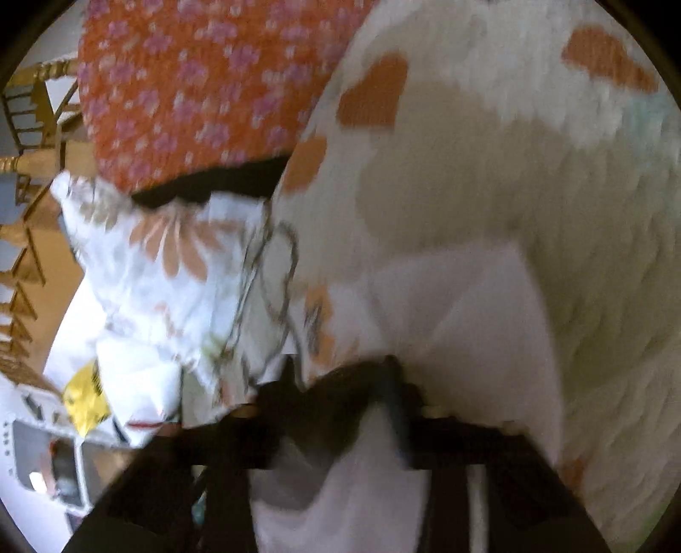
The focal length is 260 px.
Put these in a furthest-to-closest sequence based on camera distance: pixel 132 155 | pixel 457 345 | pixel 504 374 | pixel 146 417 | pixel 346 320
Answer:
pixel 146 417 > pixel 132 155 > pixel 346 320 > pixel 457 345 > pixel 504 374

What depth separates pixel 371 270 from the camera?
0.492 ft

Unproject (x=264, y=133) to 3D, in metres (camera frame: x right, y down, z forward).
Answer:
(-0.098, -0.217, 0.301)

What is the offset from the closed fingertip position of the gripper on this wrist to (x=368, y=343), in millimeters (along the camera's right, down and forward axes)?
(18, -7, 20)

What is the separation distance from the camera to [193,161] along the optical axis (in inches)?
11.68

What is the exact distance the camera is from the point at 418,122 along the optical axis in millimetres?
119

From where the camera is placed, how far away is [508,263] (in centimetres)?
8.6

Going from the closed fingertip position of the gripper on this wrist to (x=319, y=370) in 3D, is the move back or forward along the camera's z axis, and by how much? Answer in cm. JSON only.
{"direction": "forward", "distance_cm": 4.7}

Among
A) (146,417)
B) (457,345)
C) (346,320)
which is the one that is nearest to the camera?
(457,345)

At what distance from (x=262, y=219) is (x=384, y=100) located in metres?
0.216

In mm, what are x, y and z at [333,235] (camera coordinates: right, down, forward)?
(-2, -40, 180)

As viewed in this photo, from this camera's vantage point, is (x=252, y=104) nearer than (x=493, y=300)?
No

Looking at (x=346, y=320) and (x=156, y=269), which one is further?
(x=156, y=269)

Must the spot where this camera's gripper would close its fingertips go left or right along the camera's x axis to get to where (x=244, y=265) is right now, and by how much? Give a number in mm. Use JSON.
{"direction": "left", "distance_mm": 128}

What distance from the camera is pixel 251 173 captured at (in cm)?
33.7

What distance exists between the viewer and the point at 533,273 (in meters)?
0.078

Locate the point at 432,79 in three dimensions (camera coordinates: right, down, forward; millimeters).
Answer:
(56, -125, 108)

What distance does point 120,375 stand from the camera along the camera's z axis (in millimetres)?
598

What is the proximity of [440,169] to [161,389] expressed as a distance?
0.929 m

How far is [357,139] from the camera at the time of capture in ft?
0.536

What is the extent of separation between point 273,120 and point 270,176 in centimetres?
8.6

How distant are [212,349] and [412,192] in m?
0.459

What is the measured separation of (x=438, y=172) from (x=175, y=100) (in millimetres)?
325

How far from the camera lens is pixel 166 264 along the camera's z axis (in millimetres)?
317

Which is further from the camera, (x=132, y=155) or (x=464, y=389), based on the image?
(x=132, y=155)

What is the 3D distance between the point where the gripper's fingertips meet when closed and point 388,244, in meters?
0.069

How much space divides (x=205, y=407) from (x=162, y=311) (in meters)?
0.384
